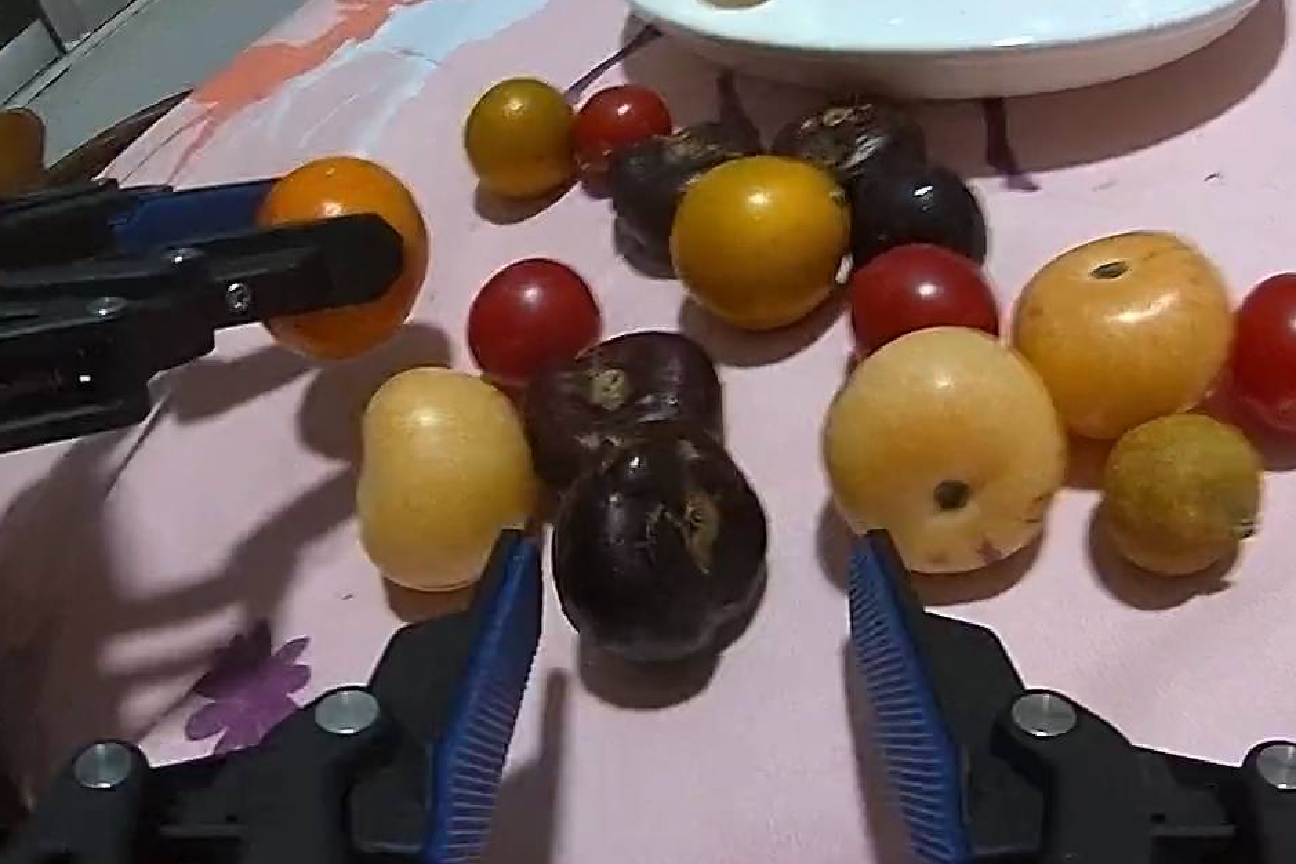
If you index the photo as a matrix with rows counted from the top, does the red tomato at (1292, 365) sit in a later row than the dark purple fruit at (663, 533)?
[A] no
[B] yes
[A] no
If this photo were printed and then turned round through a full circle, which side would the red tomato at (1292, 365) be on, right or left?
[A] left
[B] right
[B] right
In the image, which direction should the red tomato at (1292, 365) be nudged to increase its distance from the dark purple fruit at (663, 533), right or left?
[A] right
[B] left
[A] right
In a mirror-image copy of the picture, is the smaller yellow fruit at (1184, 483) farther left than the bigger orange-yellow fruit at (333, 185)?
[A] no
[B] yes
[B] yes
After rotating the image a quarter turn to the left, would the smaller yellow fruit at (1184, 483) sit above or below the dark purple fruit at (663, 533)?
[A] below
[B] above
[B] above
